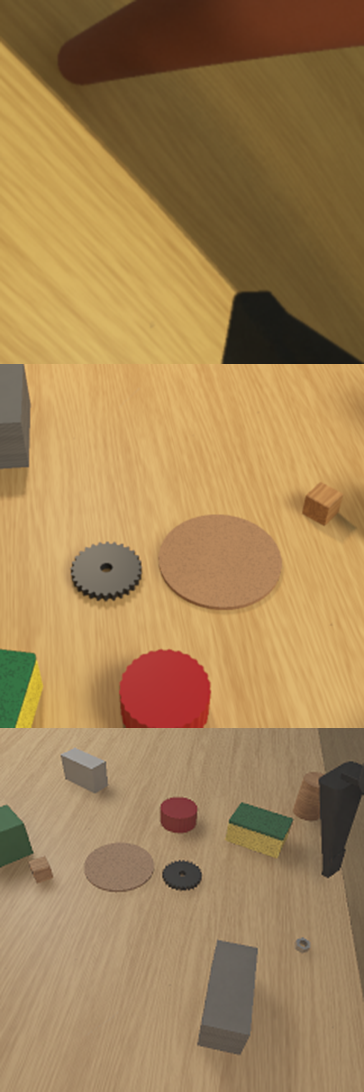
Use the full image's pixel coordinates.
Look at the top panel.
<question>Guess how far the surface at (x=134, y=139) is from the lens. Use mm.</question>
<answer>1076 millimetres</answer>
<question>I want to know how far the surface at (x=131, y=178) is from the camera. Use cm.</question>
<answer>24.1 centimetres</answer>
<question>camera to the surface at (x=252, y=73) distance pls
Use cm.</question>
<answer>115.3 centimetres</answer>
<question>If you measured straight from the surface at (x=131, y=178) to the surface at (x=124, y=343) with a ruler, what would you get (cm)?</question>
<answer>7.4 centimetres</answer>
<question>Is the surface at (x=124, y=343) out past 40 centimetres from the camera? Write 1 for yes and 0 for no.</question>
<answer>0</answer>
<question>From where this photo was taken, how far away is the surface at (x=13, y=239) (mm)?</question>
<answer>226 millimetres</answer>
